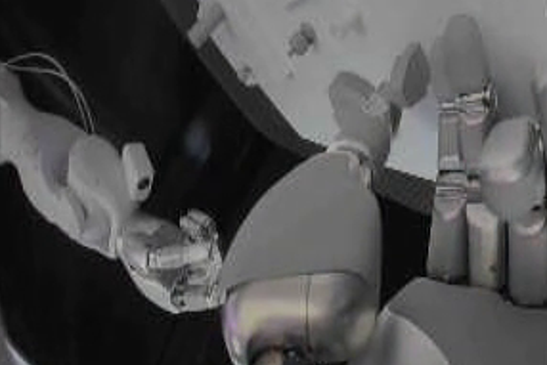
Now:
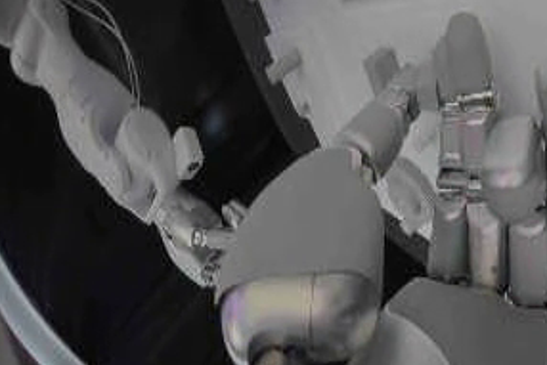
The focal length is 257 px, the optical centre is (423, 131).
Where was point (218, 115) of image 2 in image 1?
[198, 133]
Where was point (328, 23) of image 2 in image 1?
out of view
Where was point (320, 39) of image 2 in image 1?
out of view
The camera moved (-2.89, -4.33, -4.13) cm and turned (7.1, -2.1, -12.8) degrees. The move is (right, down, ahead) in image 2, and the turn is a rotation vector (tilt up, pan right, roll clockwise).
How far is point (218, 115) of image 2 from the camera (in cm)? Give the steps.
Same point in image 1: (198, 133)
Lens distortion: too large to triangulate
Estimated depth ≈ 96.2 cm
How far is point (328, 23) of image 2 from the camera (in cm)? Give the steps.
Same point in image 1: out of view, so can't triangulate
Estimated depth ≈ 20.3 cm
